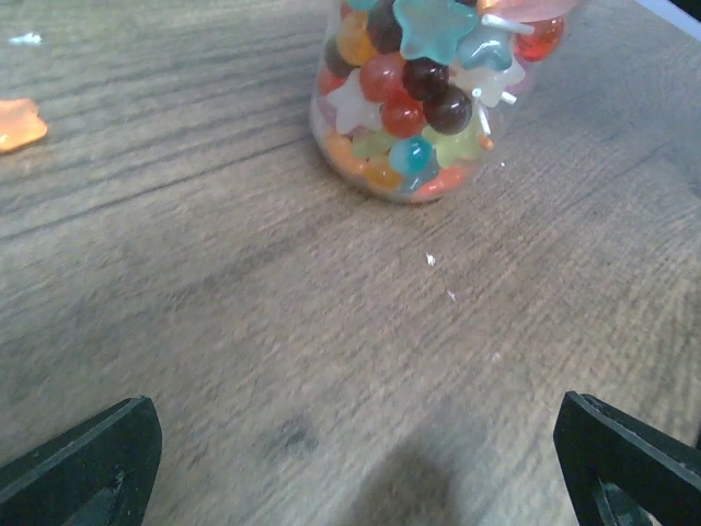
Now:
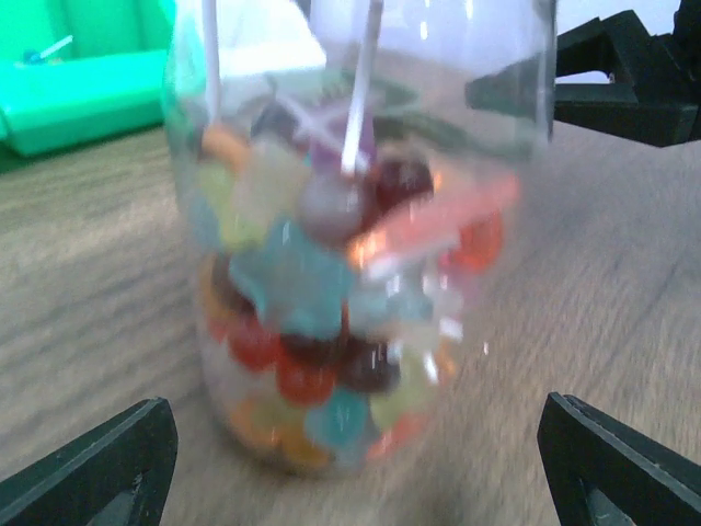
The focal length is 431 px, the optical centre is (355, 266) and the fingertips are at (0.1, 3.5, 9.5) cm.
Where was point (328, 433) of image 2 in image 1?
[404, 164]
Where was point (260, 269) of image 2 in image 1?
[415, 5]
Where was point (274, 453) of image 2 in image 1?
[360, 178]
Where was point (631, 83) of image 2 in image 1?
out of view
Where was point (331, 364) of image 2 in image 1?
[425, 104]
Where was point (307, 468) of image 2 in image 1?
[380, 192]
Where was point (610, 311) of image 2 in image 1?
[599, 164]
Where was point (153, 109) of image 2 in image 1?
out of view
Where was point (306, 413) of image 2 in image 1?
[394, 144]
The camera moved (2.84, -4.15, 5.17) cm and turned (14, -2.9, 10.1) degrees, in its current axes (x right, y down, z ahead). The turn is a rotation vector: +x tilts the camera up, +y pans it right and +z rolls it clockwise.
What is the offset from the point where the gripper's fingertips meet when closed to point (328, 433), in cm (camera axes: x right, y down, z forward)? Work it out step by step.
Same point in image 1: (404, 164)
Lens distortion: small
Corrected for the turn = (404, 164) rotated by (-14, 2.9, -10.1) degrees = (415, 262)
Disparity in y = 262 - 433 = -171 px
Pixels from centre = 262 - 266 = -4 px
Depth = (focal length × move down - pixels from centre × move ahead) / disparity = (431 × (-4.15) - (-4) × 5.17) / (-171) = (-1788.65 - (-20.68)) / (-171) = -1767.97 / (-171) = 10.3 cm
Right of the camera = (x - centre x) × depth / focal length = (328 - 355) × 10.3 / 431 = -0.6 cm
Down from the camera = (y - centre y) × depth / focal length = (433 - 266) × 10.3 / 431 = 4.0 cm
Offset = (right, down, depth) - fingertips = (-0.6, 4.0, 10.3) - (0.1, 3.5, 9.5) = (-0.7, 0.5, 0.8) cm
Between the fingers? maybe
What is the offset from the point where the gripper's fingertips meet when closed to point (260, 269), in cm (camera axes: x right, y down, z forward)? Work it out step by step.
Same point in image 1: (415, 5)
Lens distortion: small
Corrected for the turn = (415, 5) rotated by (-14, 2.9, -10.1) degrees = (396, 124)
Disparity in y = 124 - 269 = -145 px
Pixels from centre = 124 - 266 = -142 px
Depth = (focal length × move down - pixels from centre × move ahead) / disparity = (431 × (-4.15) - (-142) × 5.17) / (-145) = (-1788.65 - (-734.14)) / (-145) = -1054.51 / (-145) = 7.3 cm
Right of the camera = (x - centre x) × depth / focal length = (260 - 355) × 7.3 / 431 = -1.6 cm
Down from the camera = (y - centre y) × depth / focal length = (269 - 266) × 7.3 / 431 = 0.1 cm
Offset = (right, down, depth) - fingertips = (-1.6, 0.1, 7.3) - (0.1, 3.5, 9.5) = (-1.7, -3.4, -2.2) cm
Between the fingers? no
